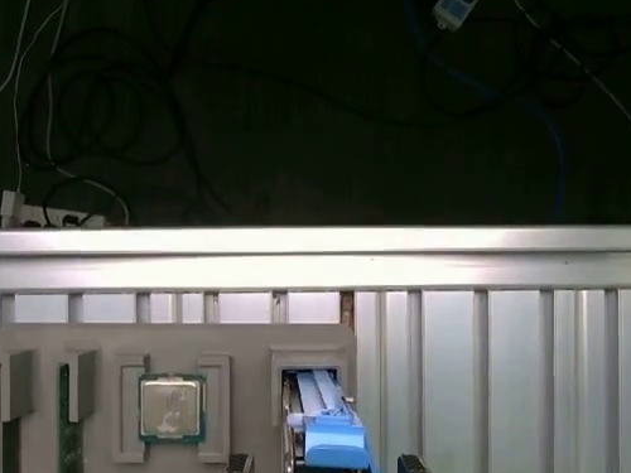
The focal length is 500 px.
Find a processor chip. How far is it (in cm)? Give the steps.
Position in the image: (172, 400)
Edges: (171, 375), (171, 442)
Apparent size = 442 - 375 = 67 px
Physical size ≈ 3.7 cm
Distance from the camera = focal length * physical size / apparent size = 500 * 3.7 / 67 = 27.6 cm
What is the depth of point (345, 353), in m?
0.284
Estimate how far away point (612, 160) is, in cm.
116.5
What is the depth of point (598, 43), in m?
1.155
